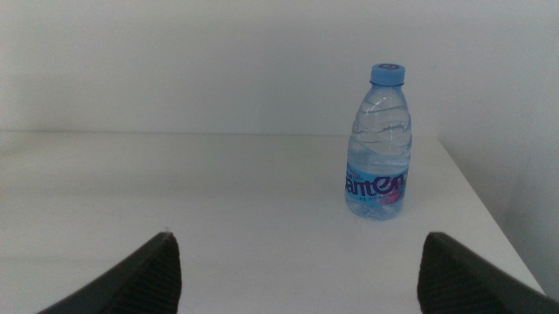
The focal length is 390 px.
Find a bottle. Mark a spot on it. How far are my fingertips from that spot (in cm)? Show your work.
Where the fingertips would meet: at (301, 261), depth: about 11.9 cm
Bottle: at (379, 146), depth: about 40.6 cm
Forward = object depth - fingertip depth = 40.6 - 11.9 = 28.7 cm
Right of the fingertips: about 9.6 cm
Down from the fingertips: about -4.1 cm
Total distance = sqrt(forward^2 + right^2 + down^2) = sqrt(28.7^2 + 9.6^2 + (-4.1)^2) = 30.5 cm
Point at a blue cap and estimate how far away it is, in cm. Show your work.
Position in the image: (387, 73)
Opposite edges: (371, 75), (403, 75)
Size in pixels = 403 - 371 = 32 px
Real size: about 3.0 cm
Distance from the camera = focal length * real size / size in pixels = 390 * 3.0 / 32 = 36.6 cm
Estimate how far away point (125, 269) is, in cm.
9.1
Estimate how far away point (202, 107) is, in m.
0.640
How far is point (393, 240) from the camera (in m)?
0.419
